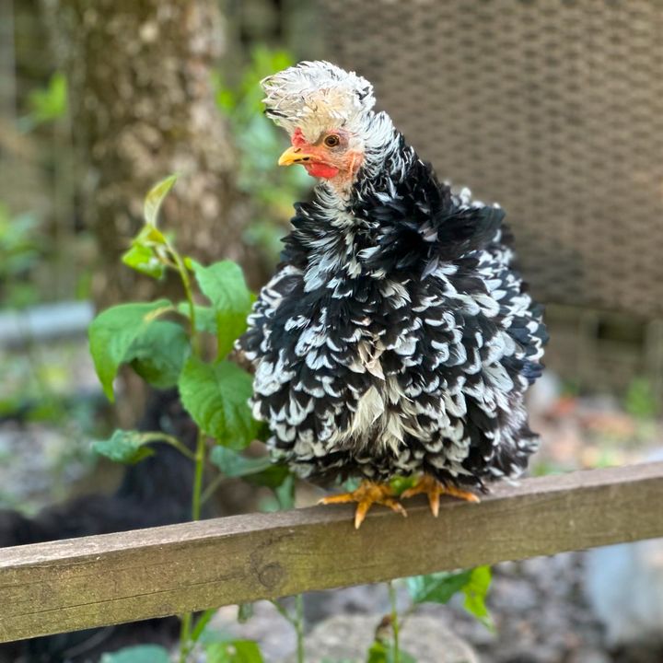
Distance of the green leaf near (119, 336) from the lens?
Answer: 93.1 cm.
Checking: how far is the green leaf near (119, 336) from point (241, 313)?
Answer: 7.7 cm.
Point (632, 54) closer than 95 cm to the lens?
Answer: No.
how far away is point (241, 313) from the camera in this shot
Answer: 94.2 cm.
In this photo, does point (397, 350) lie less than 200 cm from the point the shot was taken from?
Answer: Yes.
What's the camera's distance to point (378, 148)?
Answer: 86.8 cm.
